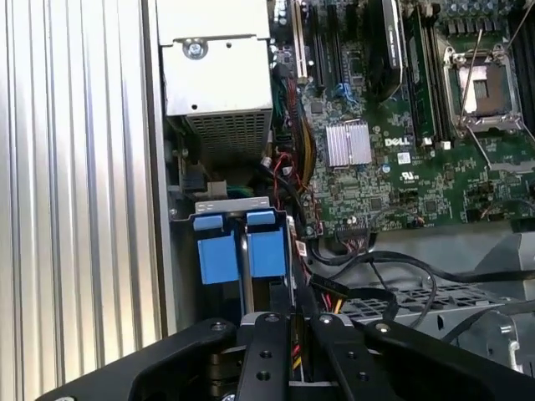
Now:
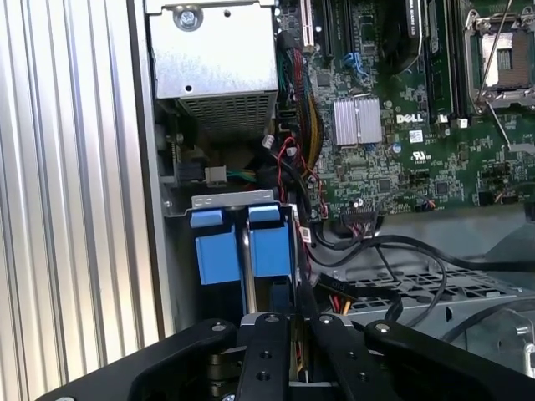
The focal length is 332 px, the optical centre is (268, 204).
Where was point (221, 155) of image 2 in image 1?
[222, 176]
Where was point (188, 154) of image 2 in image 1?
[192, 168]
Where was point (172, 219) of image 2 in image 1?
[177, 225]
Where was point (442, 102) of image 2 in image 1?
[426, 126]
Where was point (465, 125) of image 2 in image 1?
[448, 147]
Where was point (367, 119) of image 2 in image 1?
[357, 143]
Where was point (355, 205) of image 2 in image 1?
[349, 221]
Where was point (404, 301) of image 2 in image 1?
[397, 310]
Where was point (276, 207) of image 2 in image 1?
[272, 212]
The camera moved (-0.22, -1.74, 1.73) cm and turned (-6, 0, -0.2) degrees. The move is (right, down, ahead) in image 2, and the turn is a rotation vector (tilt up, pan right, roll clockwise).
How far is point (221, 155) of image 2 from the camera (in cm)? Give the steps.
In image 1: (222, 176)
Lens distortion: small
Without the rotation = (222, 176) rotated by (6, 0, 0.2) degrees = (221, 140)
Parallax in y = 140 - 155 = -15 px
Pixels from centre = 140 - 204 = -64 px
Depth = (focal length * move down - pixels from centre * move ahead) / parallax = (332 * (-1.74) - (-64) * 1.73) / (-15) = (-577.68 - (-110.72)) / (-15) = -466.96 / (-15) = 31.1 cm
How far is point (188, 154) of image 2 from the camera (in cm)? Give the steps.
In image 1: (192, 168)
Lens distortion: small
Without the rotation = (192, 168) rotated by (6, 0, 0.2) degrees = (191, 132)
Parallax in y = 132 - 154 = -22 px
Pixels from centre = 132 - 204 = -72 px
Depth = (focal length * move down - pixels from centre * move ahead) / parallax = (332 * (-1.74) - (-72) * 1.73) / (-22) = (-577.68 - (-124.56)) / (-22) = -453.12 / (-22) = 20.6 cm
